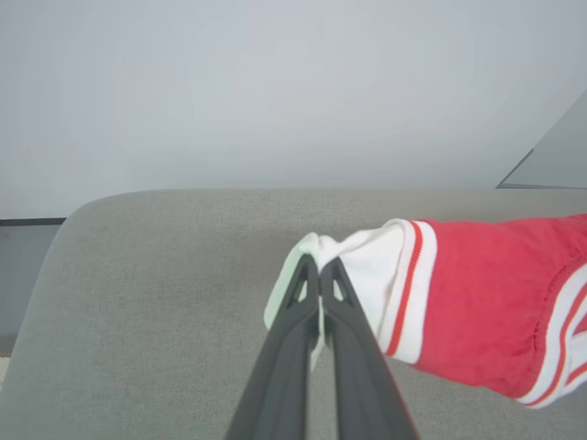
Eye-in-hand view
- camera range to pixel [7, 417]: 33.2 cm
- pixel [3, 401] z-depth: 34.1 cm
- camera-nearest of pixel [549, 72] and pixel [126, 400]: pixel [126, 400]
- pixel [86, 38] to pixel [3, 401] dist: 47.0 cm
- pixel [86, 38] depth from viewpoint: 43.6 cm
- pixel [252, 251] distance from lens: 42.8 cm
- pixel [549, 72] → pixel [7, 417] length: 84.3 cm
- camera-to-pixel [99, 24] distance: 41.7 cm
